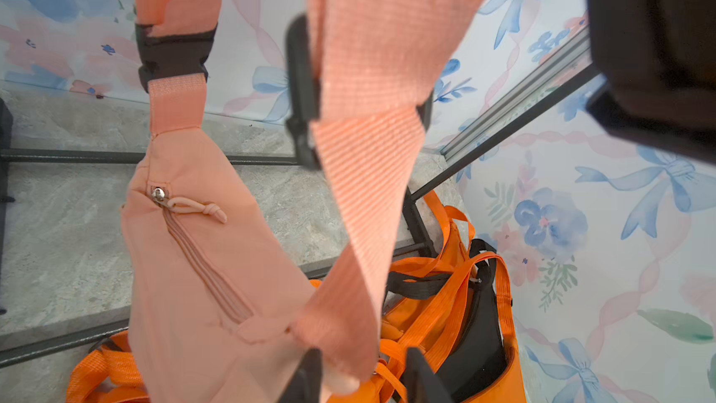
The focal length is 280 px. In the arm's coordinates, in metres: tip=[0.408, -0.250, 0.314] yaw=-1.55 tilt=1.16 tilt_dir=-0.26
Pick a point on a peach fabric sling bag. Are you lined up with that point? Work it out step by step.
Peach fabric sling bag: pixel (212, 290)
Where the gripper would land if it went straight down: (365, 358)
Error right in the picture ≈ -0.045 m
Error up in the picture ≈ 0.036 m
Picture right, in the arm's axes = (cos(yaw), sin(yaw)) = (cos(-1.55), sin(-1.55)) = (0.021, -1.000)
Picture up, in the arm's axes = (-sin(yaw), cos(yaw)) = (1.000, 0.021)
Move = error right * picture right + error up * picture up = -0.045 * (0.021, -1.000) + 0.036 * (1.000, 0.021) = (0.035, 0.046) m
Target = tip + move = (0.408, -0.250) + (0.035, 0.046) = (0.443, -0.204) m
Length of the move = sqrt(0.035^2 + 0.046^2) = 0.058 m
Lined up (within 0.02 m)? 0.058 >= 0.02, so no
